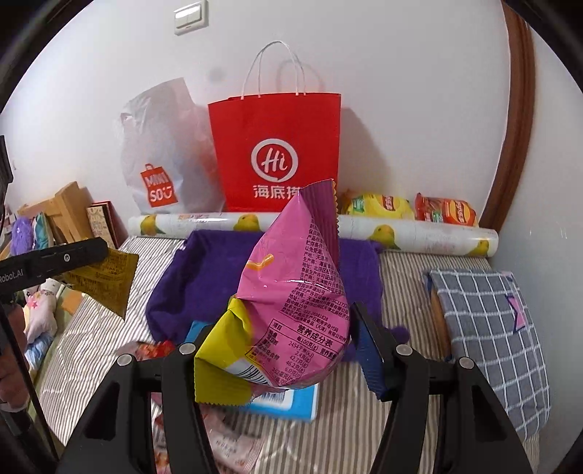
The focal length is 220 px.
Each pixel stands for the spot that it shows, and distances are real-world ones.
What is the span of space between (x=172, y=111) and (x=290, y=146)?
234mm

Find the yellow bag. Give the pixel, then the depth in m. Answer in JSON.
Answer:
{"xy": [105, 281], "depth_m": 0.129}

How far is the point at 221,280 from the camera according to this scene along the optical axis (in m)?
0.364

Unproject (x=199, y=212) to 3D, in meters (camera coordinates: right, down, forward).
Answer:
(-0.207, -0.075, 0.449)

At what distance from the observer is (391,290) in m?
0.349

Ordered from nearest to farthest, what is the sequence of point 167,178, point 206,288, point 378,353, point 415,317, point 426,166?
1. point 378,353
2. point 415,317
3. point 206,288
4. point 167,178
5. point 426,166

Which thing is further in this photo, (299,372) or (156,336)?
(156,336)

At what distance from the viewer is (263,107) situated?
0.311 meters

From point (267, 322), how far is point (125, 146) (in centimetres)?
49.0

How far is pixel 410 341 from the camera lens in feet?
0.899

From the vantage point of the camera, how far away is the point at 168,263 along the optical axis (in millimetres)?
403

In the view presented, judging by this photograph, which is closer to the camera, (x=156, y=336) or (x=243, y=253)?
(x=156, y=336)

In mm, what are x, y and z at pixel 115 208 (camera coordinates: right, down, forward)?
(-682, -150, 636)

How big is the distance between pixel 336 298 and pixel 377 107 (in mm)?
460

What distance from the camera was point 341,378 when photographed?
9.59 inches

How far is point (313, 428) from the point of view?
0.194 meters

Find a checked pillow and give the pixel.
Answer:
(485, 318)

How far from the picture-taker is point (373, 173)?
0.483m

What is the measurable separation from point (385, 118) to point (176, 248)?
0.533 meters
